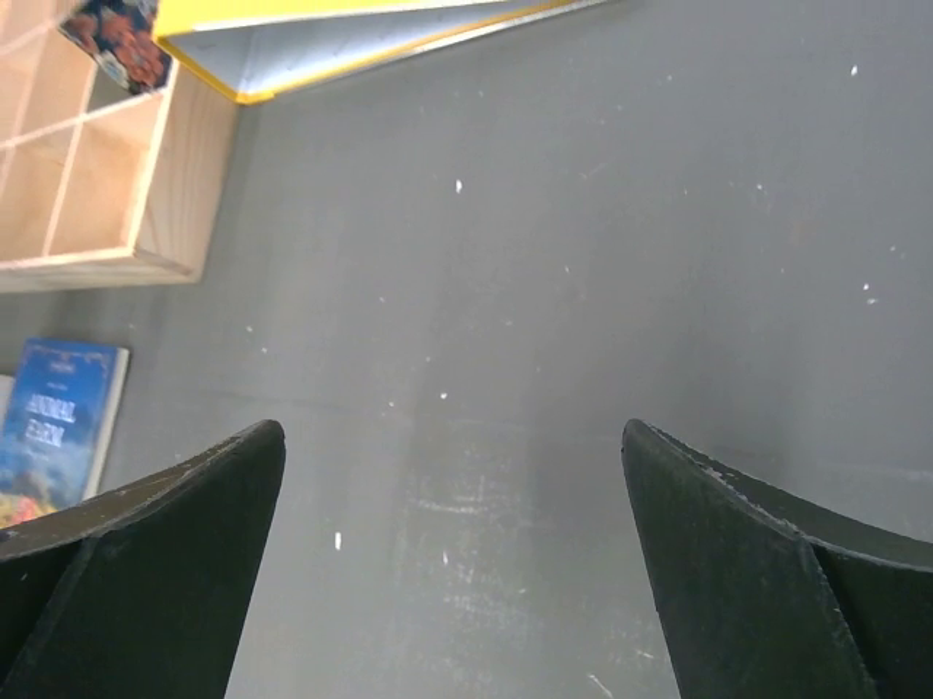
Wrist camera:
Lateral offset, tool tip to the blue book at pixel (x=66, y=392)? Compared with the fingertips, the blue book at pixel (x=66, y=392) sits off to the side by 29.2cm left.
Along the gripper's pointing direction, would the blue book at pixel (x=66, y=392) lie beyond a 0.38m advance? No
